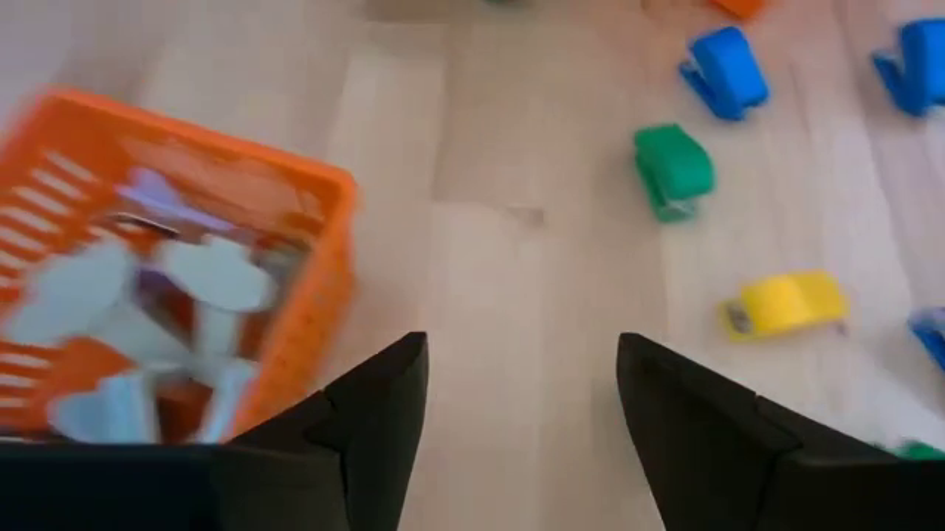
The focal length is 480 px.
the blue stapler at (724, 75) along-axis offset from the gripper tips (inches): 4.7
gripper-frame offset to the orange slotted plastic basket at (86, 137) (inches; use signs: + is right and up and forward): [-5.6, 1.7, 2.7]
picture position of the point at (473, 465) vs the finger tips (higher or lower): lower
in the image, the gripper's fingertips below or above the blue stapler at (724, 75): below
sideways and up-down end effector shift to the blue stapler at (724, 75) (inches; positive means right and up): [3.7, 2.5]
